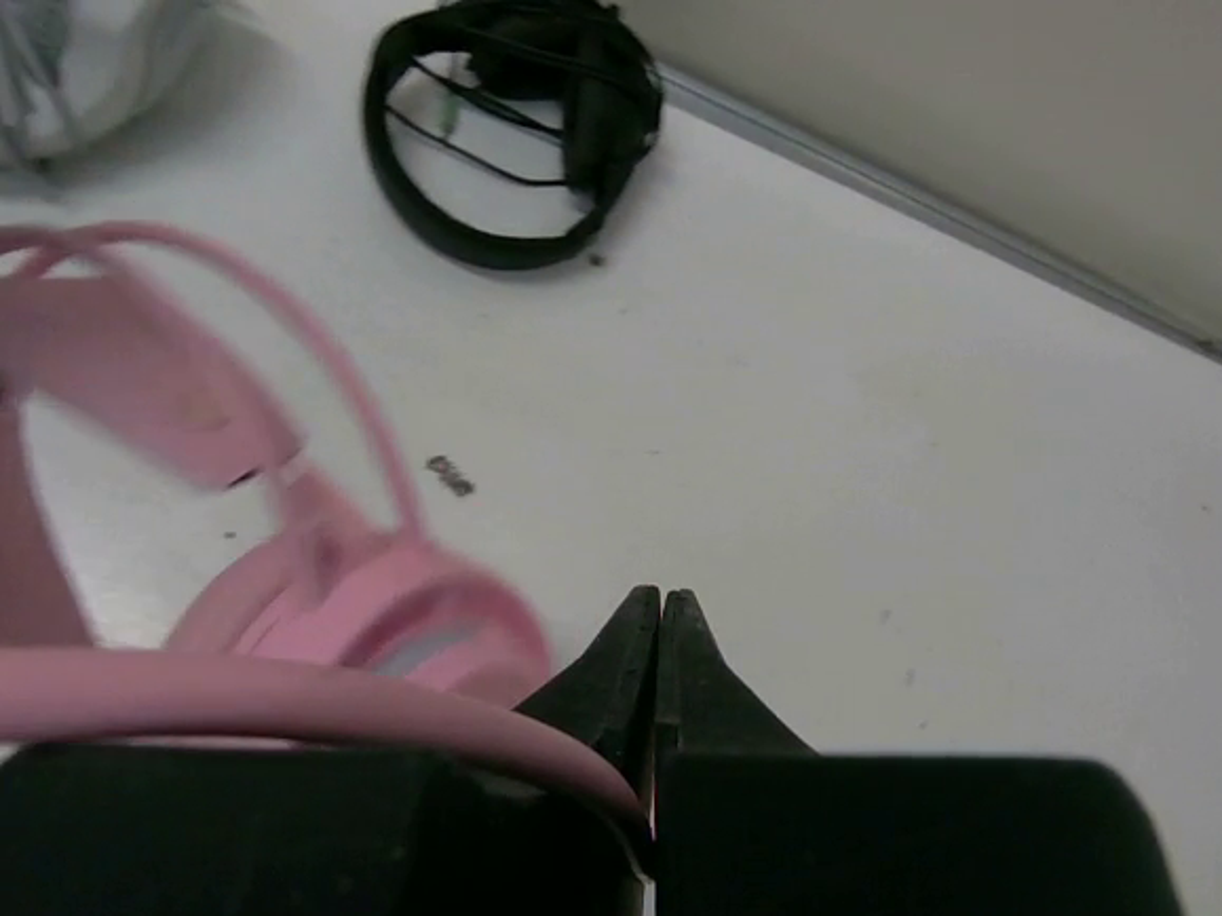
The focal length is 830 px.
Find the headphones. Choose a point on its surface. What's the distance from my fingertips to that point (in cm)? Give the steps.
Where the fingertips would meet: pixel (661, 607), depth ≈ 14.9 cm
Headphones: pixel (564, 51), depth ≈ 48.8 cm
Ahead = object depth - fingertip depth = 48.8 - 14.9 = 33.9 cm
Right of the fingertips ≈ -7.1 cm
Down from the fingertips ≈ -28.6 cm
Distance = sqrt(ahead^2 + right^2 + down^2) = sqrt(33.9^2 + (-7.1)^2 + (-28.6)^2) = 44.9 cm
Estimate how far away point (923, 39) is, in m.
0.53
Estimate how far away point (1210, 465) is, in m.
0.61
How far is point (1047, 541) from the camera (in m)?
0.54
